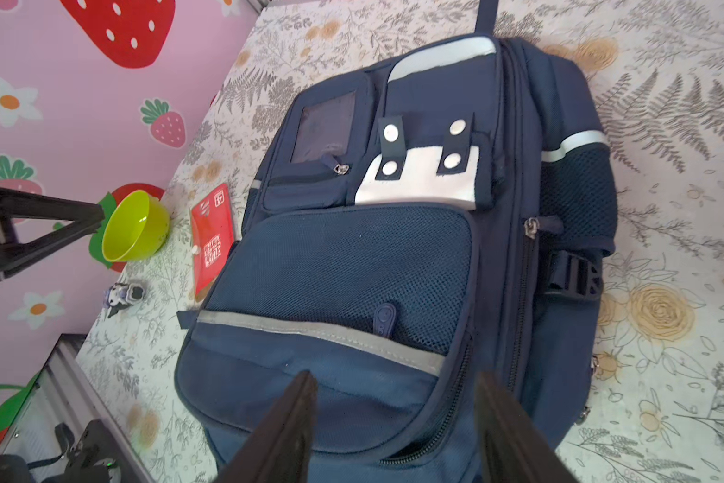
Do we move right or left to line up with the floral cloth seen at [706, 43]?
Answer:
right
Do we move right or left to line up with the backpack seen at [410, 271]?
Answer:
right
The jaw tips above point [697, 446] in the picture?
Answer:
yes
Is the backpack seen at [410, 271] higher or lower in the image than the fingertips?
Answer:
higher
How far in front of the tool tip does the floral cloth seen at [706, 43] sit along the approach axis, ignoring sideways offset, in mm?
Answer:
250
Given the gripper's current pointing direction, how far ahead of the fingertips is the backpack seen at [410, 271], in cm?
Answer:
10.5
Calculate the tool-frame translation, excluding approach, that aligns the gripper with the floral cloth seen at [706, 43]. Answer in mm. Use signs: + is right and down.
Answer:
(286, -88)
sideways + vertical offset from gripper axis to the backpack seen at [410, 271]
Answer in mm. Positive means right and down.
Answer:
(13, 38)
